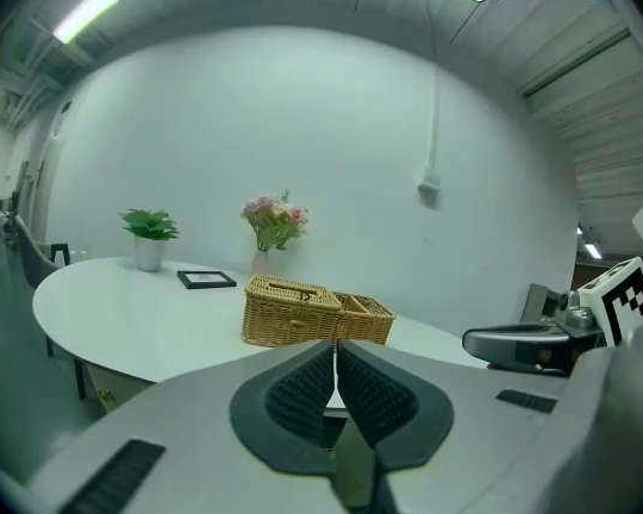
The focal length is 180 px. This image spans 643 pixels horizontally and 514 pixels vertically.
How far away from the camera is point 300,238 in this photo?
722 millimetres

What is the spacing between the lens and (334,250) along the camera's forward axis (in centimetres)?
72.9

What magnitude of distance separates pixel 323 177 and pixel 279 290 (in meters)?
0.540

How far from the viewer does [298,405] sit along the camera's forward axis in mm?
65

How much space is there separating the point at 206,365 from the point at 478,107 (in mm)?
1639

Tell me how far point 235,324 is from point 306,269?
40.9 centimetres

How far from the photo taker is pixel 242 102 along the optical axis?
2.180 ft

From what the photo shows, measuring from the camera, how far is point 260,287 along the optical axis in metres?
0.330

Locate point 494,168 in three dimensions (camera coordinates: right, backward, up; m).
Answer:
(1.001, -0.712, 0.521)

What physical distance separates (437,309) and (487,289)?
1.211 ft

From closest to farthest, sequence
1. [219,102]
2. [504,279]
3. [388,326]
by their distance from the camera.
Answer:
[388,326]
[219,102]
[504,279]

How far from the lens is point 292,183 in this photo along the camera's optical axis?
2.301ft

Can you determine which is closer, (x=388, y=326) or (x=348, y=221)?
(x=388, y=326)

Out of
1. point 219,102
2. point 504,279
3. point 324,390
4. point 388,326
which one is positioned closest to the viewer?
point 324,390

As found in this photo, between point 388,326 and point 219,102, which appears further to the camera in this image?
point 219,102

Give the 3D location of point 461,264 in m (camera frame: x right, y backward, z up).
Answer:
(0.697, -0.751, -0.043)

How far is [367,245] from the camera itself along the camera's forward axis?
73.1 cm

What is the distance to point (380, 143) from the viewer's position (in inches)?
27.25

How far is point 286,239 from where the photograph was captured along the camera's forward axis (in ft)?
2.041

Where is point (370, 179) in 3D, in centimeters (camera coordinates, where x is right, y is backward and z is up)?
(20.6, -70.6, 33.2)

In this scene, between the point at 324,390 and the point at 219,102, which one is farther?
the point at 219,102

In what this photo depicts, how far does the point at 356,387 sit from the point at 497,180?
1.289 meters

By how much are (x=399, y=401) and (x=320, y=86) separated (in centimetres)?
105.9
